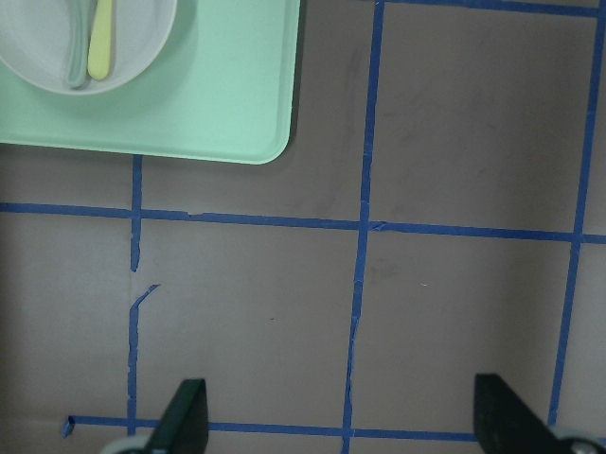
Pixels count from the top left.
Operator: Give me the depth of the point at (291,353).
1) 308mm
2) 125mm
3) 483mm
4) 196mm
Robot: 3) 483mm
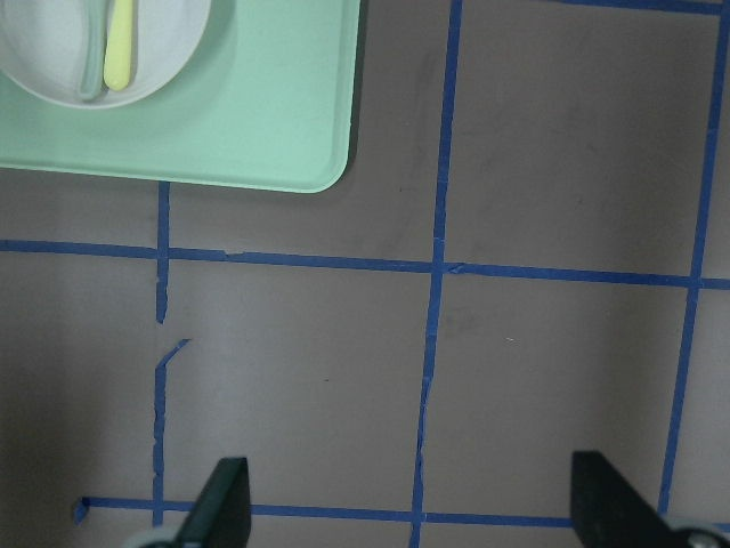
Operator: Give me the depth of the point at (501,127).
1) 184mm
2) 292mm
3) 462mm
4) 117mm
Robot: 3) 462mm
